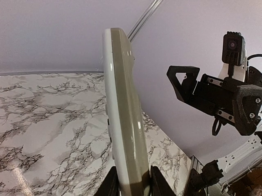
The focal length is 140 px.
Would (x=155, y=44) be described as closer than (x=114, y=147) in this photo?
No

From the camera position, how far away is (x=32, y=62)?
42.7 cm

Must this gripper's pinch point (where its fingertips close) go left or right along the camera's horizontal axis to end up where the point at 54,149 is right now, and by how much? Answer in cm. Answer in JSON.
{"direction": "left", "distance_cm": 20.2}

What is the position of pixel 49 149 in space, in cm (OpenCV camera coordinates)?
(-21.1, 12.2, 28.9)

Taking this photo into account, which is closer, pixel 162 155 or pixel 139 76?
pixel 162 155

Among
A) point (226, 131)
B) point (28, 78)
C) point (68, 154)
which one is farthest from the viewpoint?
point (226, 131)

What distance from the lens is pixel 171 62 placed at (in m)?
0.69

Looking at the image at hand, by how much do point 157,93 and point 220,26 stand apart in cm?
50.1

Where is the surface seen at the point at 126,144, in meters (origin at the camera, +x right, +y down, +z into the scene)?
(-0.004, 0.024, 0.073)

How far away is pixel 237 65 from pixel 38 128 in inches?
18.16

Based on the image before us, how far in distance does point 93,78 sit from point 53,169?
1.669 ft

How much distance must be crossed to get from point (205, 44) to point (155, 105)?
429mm

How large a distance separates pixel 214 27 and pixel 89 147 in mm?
754

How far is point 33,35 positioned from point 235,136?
3.218 ft

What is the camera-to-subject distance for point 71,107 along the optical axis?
1.467 ft

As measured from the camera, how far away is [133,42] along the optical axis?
0.78 m

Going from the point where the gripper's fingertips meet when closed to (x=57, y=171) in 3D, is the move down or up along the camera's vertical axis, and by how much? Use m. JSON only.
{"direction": "down", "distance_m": 0.112}

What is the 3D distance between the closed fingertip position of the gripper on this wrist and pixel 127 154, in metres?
0.03

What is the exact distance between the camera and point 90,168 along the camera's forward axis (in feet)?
1.06

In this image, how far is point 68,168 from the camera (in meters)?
0.28

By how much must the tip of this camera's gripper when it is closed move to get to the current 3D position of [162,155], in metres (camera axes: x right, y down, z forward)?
(0.121, 0.178, 0.449)

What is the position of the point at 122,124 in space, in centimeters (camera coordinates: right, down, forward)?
(-0.6, 1.3, 7.5)

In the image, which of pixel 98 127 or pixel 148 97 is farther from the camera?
pixel 148 97

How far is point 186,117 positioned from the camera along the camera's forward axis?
0.69 metres

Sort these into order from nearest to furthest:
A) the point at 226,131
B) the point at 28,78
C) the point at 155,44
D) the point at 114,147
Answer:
the point at 114,147, the point at 28,78, the point at 226,131, the point at 155,44

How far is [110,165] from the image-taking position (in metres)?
0.37

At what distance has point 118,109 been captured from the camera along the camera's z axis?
7.6cm
